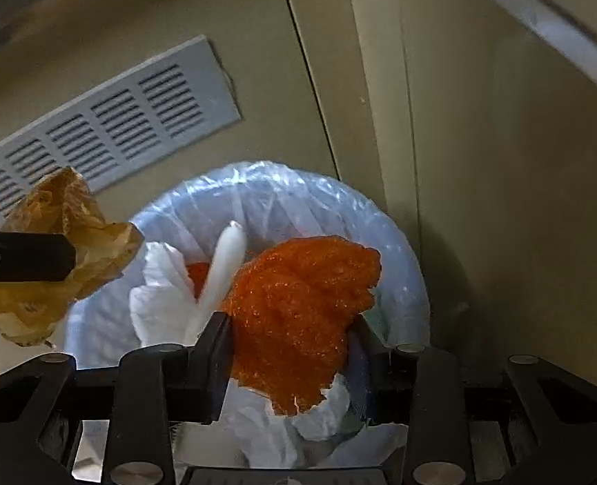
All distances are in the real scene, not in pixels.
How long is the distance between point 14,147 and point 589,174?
1.134 feet

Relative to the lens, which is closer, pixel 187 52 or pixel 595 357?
pixel 595 357

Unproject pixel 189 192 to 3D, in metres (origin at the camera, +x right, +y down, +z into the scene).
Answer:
(-0.083, -0.038, 0.386)

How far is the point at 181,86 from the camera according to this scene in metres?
0.340

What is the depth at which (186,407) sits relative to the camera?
96mm

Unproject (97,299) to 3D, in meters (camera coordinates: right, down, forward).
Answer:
(-0.150, 0.044, 0.364)

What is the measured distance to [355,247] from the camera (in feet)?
0.479

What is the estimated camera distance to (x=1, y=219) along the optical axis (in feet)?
1.186

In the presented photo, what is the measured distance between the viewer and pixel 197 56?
325 millimetres

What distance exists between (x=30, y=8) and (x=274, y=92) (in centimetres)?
19.0

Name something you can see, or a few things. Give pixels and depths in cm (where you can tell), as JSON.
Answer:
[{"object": "orange net", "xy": [299, 312]}, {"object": "lined bin", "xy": [399, 236], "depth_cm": 32.4}]

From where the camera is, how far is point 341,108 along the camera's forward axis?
415 millimetres

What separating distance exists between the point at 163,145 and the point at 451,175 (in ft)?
0.686

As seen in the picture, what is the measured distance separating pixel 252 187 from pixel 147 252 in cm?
9.6

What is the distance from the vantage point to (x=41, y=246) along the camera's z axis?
0.177 metres

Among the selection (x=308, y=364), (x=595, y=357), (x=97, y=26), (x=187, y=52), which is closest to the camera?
(x=308, y=364)

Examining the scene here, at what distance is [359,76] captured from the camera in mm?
394

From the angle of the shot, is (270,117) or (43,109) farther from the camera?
(270,117)
